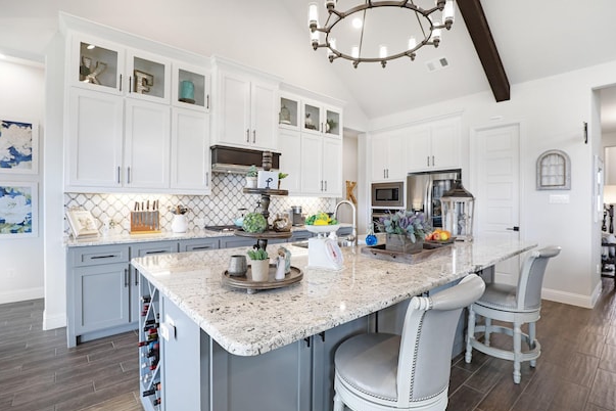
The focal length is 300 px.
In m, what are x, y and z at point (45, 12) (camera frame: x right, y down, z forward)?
(-2.52, -1.85, 2.88)

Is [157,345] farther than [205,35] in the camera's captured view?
No

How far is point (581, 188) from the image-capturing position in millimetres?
3659

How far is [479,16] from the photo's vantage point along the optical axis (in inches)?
135

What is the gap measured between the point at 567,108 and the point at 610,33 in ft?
2.74

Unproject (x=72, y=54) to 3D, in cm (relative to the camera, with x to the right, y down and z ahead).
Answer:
(-217, -139, 276)

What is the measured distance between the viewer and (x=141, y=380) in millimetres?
1874

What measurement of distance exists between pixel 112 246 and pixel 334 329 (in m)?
2.25

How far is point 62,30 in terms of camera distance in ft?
9.30

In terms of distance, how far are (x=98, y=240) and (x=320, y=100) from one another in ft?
11.8

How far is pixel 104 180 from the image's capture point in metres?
2.95

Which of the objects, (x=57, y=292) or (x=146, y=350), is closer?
(x=146, y=350)

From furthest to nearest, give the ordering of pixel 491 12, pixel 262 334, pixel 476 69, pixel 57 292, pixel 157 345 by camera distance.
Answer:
pixel 476 69 → pixel 491 12 → pixel 57 292 → pixel 157 345 → pixel 262 334

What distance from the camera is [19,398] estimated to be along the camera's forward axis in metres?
1.93

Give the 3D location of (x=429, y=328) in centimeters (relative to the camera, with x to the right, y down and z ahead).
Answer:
(43, 43, 107)

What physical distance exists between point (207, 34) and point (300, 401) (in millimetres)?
4233

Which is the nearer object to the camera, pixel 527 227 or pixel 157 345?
pixel 157 345

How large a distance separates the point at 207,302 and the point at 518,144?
4.62 m

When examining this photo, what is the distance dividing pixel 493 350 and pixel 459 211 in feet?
4.40

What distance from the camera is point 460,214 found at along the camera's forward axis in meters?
3.10

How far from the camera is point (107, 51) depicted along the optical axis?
9.77ft

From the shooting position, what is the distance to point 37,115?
377 centimetres

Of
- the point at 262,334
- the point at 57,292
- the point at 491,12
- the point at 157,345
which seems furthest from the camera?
the point at 491,12
